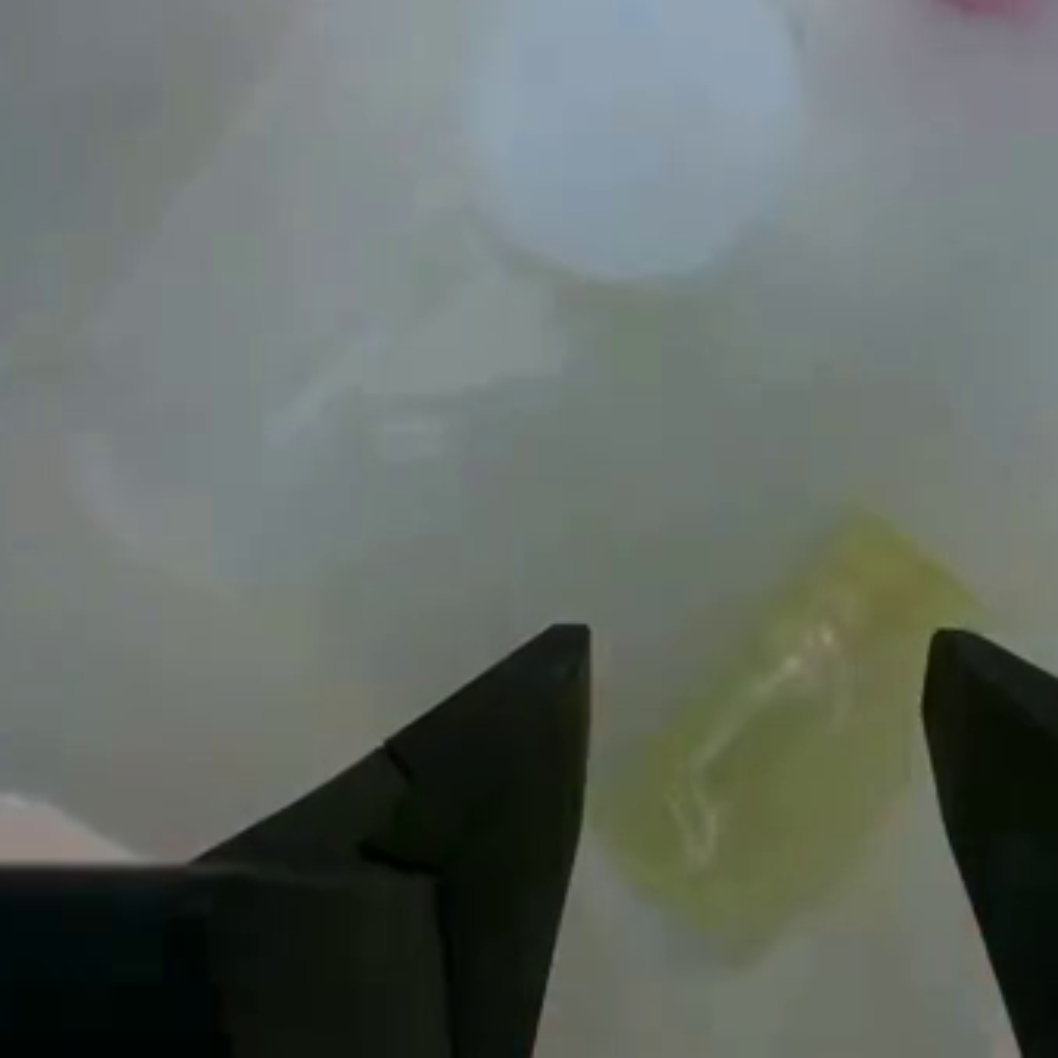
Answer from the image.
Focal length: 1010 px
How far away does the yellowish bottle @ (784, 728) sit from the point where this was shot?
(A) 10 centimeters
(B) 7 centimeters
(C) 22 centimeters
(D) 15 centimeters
D
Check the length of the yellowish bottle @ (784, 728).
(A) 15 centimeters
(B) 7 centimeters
B
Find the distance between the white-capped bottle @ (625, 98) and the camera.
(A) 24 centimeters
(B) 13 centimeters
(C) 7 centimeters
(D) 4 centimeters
B
